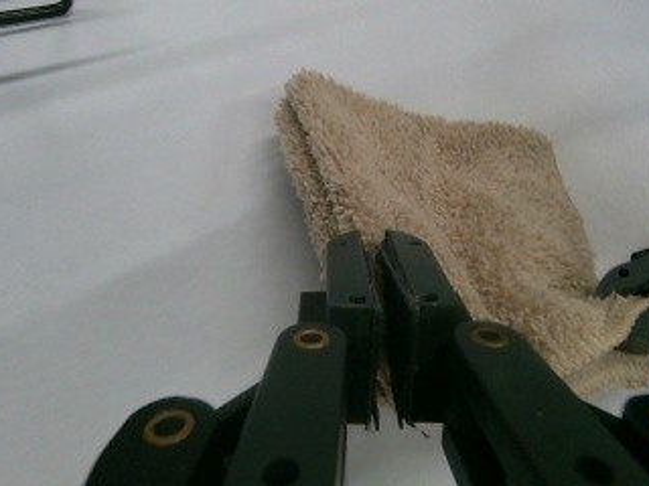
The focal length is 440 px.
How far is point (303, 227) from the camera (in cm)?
16.3
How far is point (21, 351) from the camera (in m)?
0.117
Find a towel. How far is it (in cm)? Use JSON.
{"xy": [447, 181], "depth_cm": 17.4}
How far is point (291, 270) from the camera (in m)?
0.153
